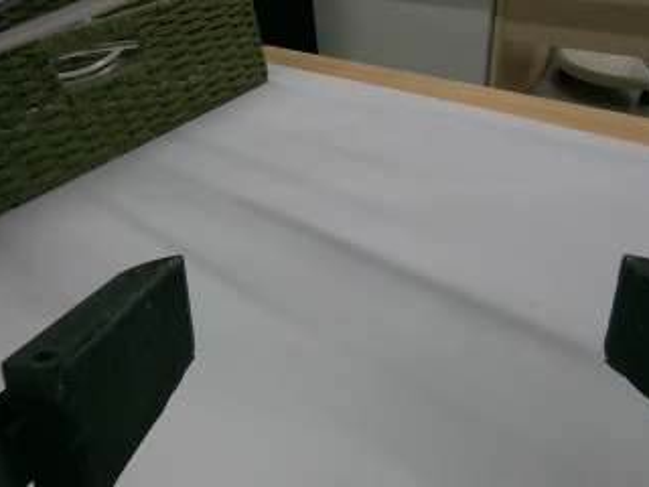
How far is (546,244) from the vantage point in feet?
0.950

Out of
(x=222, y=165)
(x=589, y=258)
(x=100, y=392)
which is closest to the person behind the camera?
(x=100, y=392)

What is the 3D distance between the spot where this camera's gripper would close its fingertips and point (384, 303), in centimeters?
16.7

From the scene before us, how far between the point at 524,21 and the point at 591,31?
0.193 metres

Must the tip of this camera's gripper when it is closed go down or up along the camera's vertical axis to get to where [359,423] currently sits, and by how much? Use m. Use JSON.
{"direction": "down", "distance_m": 0.083}

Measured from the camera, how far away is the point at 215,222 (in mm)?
361

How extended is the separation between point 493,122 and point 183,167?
0.305m

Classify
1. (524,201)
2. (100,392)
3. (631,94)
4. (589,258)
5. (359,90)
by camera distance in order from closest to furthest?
(100,392)
(589,258)
(524,201)
(359,90)
(631,94)

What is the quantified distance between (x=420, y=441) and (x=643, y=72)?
1.841 m

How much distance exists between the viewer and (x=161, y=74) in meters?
0.466

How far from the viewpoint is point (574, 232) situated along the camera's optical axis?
29.4 cm

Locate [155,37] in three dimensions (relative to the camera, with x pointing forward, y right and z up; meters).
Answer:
(0.450, -0.167, 0.205)

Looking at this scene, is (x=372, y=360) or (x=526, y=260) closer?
(x=372, y=360)

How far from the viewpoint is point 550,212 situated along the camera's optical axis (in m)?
0.314

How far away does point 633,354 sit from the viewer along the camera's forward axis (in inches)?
3.10

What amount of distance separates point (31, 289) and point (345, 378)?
0.243 m

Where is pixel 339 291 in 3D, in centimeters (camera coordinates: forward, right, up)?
(28.7, 1.0, -3.1)

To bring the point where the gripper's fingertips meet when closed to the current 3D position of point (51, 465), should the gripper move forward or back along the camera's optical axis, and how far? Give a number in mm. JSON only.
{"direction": "back", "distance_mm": 48}

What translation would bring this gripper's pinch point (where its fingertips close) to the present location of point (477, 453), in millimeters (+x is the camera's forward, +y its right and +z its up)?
(87, 53, -91)

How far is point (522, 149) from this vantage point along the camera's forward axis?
378 millimetres

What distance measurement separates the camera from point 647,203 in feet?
0.999

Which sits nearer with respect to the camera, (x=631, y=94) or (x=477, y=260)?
(x=477, y=260)

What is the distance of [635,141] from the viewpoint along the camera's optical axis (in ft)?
1.273

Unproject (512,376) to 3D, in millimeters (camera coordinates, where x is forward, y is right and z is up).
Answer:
(224, 99, -70)

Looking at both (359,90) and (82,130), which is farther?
(359,90)

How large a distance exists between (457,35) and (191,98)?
1.201 meters

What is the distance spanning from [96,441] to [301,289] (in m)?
0.228
